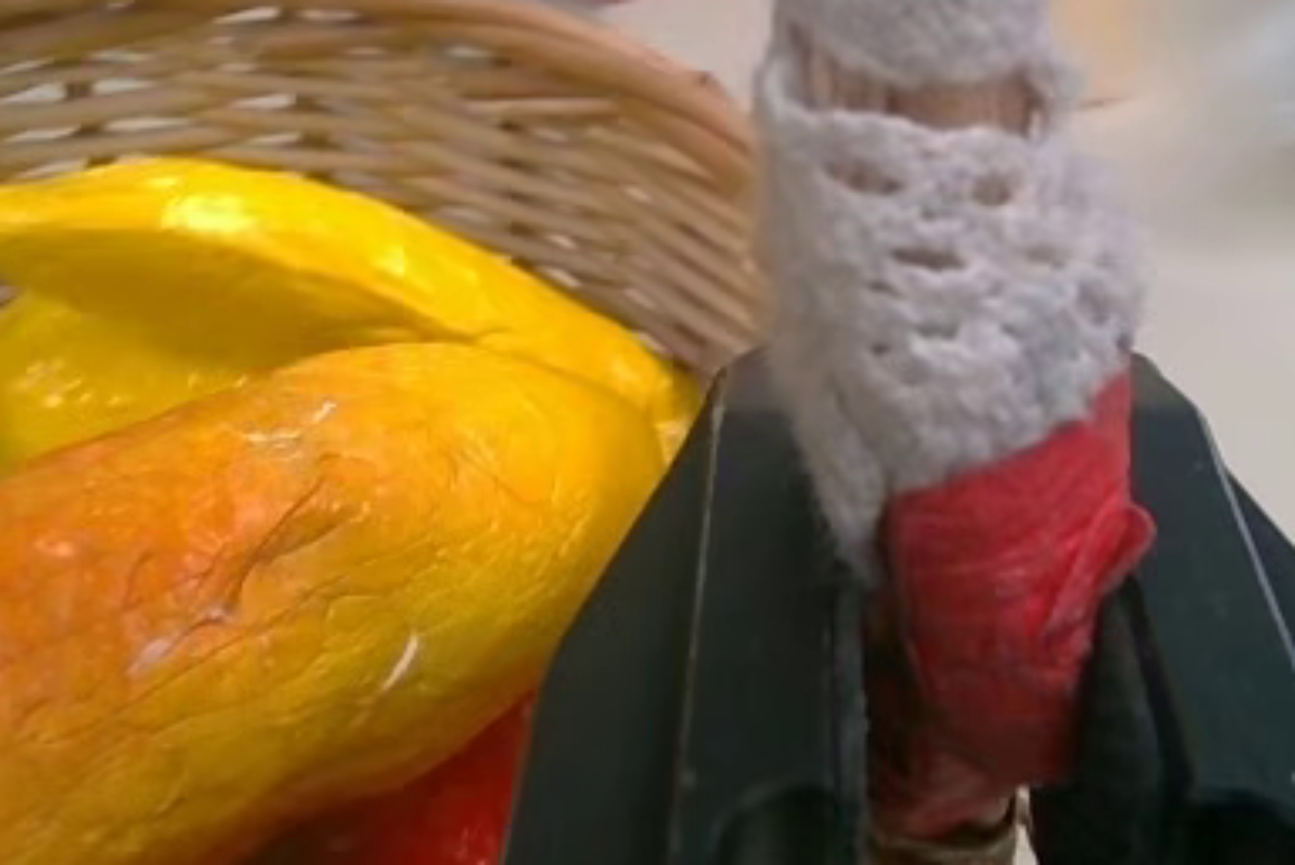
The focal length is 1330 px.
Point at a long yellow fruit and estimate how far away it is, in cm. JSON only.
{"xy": [186, 637], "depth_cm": 12.6}
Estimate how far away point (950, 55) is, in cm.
6.0
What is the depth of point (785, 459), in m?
0.069
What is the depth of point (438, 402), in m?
0.141
